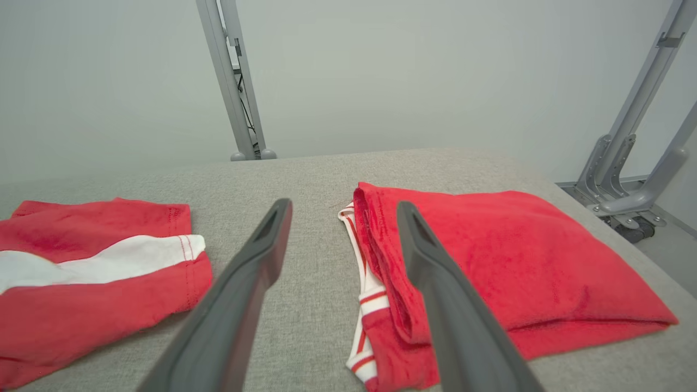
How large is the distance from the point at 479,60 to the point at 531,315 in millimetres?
616

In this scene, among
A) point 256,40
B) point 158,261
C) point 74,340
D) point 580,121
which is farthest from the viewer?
point 580,121

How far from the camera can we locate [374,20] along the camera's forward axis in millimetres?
552

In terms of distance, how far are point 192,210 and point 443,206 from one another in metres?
0.26

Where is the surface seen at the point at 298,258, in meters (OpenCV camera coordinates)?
(-0.041, 0.056, 0.222)

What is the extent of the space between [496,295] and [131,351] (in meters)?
0.24

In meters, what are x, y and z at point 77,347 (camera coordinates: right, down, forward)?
(-0.168, 0.097, 0.154)

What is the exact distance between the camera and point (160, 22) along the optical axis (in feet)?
1.68

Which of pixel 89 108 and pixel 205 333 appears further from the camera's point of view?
pixel 89 108

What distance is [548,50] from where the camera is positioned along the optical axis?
601 mm

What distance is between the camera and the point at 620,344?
0.16 m

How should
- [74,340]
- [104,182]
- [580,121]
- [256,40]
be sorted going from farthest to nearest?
[580,121] > [256,40] > [104,182] > [74,340]

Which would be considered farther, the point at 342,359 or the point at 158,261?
the point at 158,261

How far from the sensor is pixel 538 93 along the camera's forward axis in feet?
2.16

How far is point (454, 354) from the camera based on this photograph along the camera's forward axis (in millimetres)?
59

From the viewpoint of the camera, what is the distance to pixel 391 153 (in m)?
0.41

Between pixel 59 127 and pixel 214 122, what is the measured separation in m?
0.37

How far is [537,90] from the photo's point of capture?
25.70 inches

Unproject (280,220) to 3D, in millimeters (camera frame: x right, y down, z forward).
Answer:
(-23, 10, 91)

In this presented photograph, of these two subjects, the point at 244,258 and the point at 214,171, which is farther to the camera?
the point at 214,171

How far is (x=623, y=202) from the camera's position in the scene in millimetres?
706

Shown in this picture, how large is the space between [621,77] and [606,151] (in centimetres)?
22.0

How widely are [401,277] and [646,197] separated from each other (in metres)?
0.94
